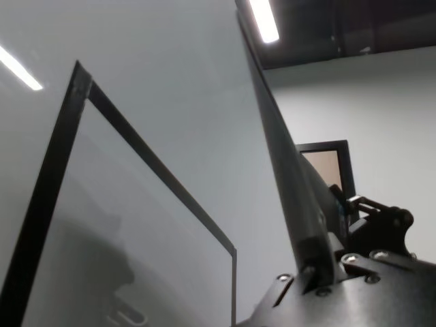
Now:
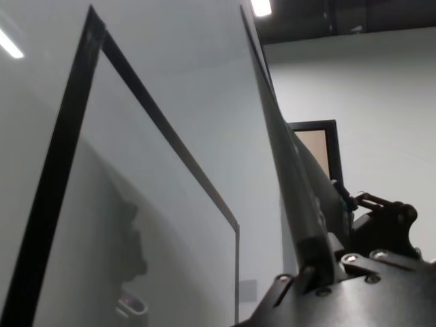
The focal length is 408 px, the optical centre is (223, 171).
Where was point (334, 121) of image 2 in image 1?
[345, 141]
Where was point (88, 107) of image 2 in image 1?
[73, 151]
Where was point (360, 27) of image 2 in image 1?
[369, 48]
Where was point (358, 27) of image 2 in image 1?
[367, 48]
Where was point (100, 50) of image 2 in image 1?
[86, 99]
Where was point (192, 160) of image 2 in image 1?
[182, 190]
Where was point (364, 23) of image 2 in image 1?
[372, 44]
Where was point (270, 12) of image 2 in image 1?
[277, 38]
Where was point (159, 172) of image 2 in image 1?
[147, 203]
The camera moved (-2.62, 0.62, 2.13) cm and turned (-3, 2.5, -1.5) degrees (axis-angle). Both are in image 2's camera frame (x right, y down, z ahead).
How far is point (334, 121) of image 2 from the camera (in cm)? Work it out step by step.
In image 1: (345, 141)
Lens distortion: small
With the camera's turn undone = (345, 141) rotated by (3, -2.5, 1.5) degrees = (327, 123)
Disparity in x = 327 − 334 = -7 px, too small to triangulate
Depth ≈ 195.8 cm
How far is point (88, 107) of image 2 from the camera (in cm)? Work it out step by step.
In image 1: (73, 151)
Lens distortion: small
With the camera's turn undone = (73, 151) rotated by (3, -2.5, 1.5) degrees = (53, 125)
Disparity in x = 53 − 88 = -35 px
Pixels from centre = 53 − 223 = -170 px
Depth = (focal length × move right − pixels from centre × move ahead) / disparity = (408 × (-2.62) − (-170) × 2.13) / (-35) = (-1068.96 − (-362.1)) / (-35) = -706.86 / (-35) = 20.2 cm
